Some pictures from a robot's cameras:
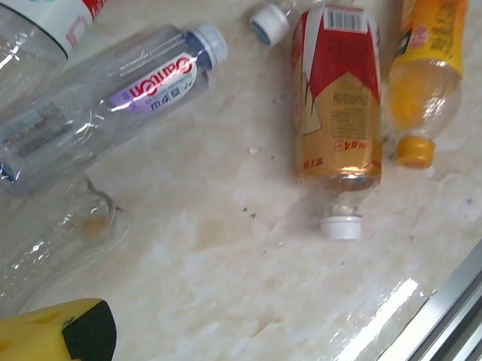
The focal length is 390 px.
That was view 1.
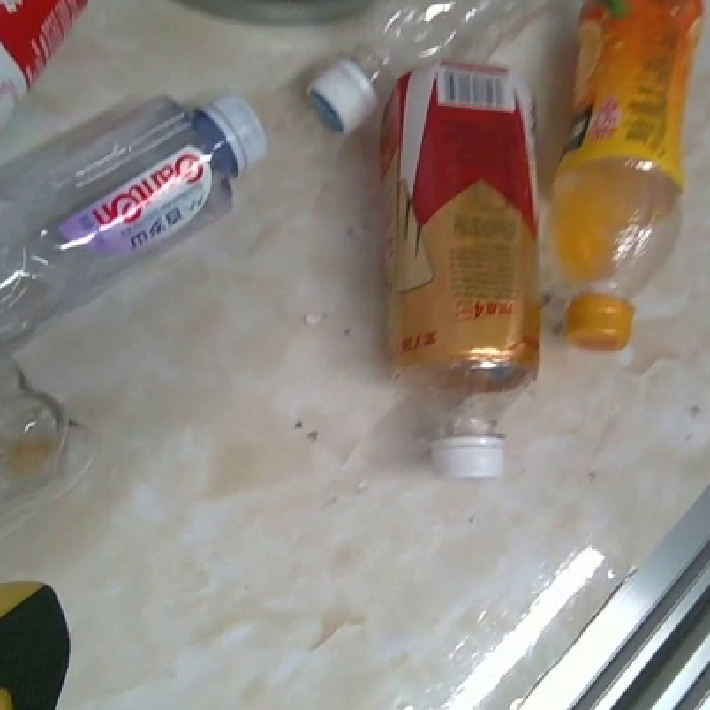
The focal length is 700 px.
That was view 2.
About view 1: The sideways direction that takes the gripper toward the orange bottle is right.
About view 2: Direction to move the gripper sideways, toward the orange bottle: right.
